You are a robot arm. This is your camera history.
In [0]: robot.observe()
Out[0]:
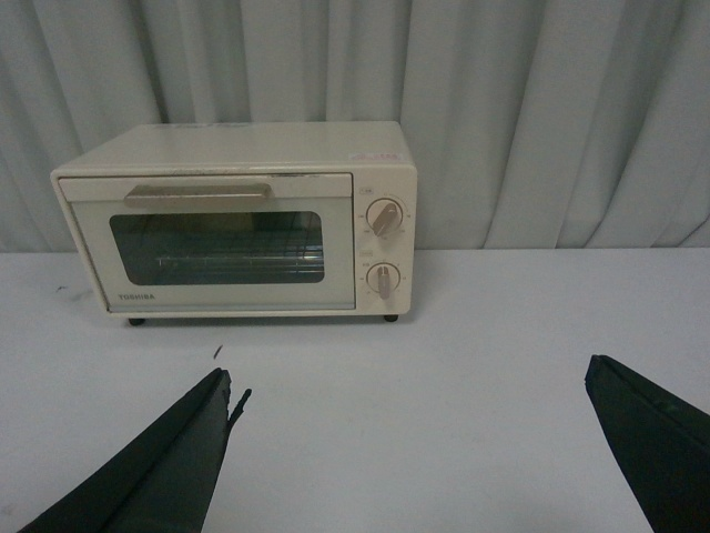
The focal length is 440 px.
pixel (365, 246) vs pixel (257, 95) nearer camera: pixel (365, 246)
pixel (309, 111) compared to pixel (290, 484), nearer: pixel (290, 484)
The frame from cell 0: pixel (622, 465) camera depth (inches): 3.5
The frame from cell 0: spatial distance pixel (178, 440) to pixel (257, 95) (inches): 20.3
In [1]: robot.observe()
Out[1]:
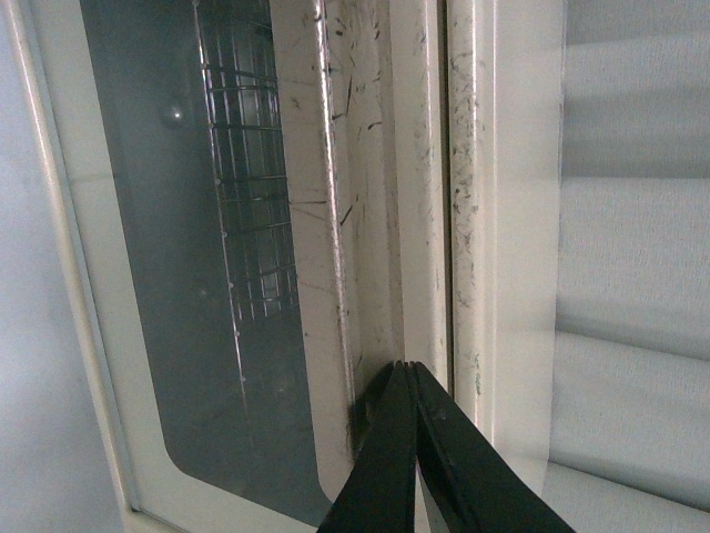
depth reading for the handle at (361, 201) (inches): 3.4
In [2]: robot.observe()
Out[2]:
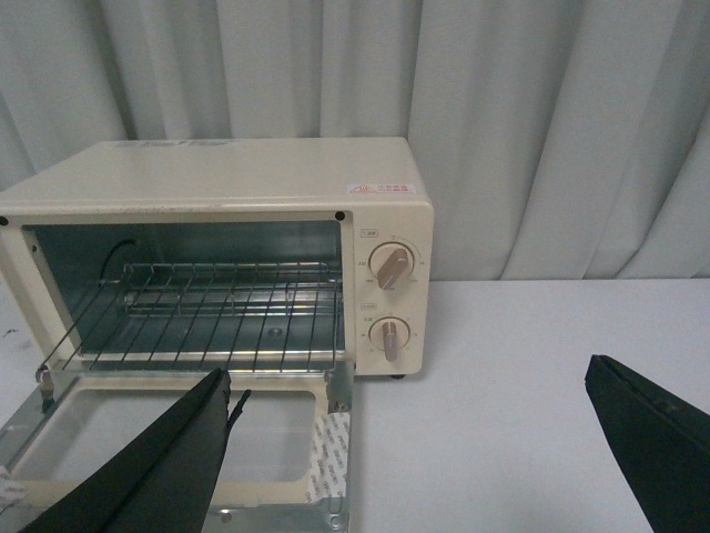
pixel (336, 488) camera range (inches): 12.5
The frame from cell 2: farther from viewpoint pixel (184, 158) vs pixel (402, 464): pixel (184, 158)
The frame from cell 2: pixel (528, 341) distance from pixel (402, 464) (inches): 9.0
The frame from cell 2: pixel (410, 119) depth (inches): 19.3
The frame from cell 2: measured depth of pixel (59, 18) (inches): 17.1
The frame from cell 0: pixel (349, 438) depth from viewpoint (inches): 15.5
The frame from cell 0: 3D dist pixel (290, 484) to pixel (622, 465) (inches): 12.4
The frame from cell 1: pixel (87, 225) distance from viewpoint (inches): 6.8
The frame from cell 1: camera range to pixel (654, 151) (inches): 10.0
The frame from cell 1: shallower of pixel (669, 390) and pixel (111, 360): pixel (111, 360)
